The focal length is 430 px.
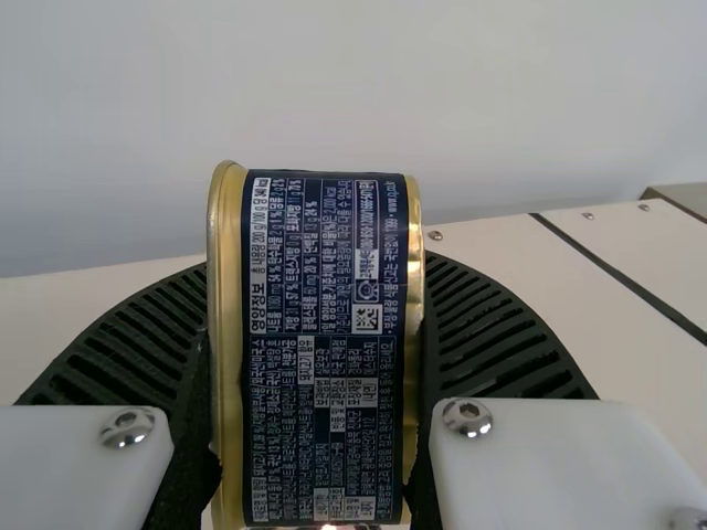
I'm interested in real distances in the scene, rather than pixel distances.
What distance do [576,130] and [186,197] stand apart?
42.1 centimetres

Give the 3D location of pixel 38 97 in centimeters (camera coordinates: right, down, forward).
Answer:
(-20.9, -10.6, 28.3)

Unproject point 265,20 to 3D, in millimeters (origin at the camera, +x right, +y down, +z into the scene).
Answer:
(-62, -167, 300)

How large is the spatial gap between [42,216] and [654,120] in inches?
25.76

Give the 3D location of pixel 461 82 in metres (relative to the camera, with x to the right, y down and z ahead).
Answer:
(0.098, -0.160, 0.390)

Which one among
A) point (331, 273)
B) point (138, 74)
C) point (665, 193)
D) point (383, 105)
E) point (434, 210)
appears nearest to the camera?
point (331, 273)

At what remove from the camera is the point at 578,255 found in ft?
1.452

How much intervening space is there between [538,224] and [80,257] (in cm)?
44.9

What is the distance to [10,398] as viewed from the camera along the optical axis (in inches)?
8.48

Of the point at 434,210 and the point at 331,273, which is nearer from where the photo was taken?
the point at 331,273

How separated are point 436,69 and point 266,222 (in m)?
0.333

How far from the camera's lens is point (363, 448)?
9.9 cm

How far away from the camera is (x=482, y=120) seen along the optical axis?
42.6 centimetres

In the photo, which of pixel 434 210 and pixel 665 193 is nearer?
pixel 434 210

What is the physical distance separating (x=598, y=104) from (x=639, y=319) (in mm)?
241

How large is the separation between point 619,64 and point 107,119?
0.485m

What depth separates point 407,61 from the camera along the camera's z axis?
359mm

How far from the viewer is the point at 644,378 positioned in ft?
1.073

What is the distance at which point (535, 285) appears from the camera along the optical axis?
38.9cm

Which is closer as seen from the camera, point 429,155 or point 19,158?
point 19,158

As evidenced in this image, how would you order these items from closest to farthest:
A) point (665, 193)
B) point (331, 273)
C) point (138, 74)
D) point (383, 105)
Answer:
point (331, 273), point (138, 74), point (383, 105), point (665, 193)

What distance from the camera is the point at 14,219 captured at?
1.055 feet

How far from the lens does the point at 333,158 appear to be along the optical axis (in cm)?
39.4
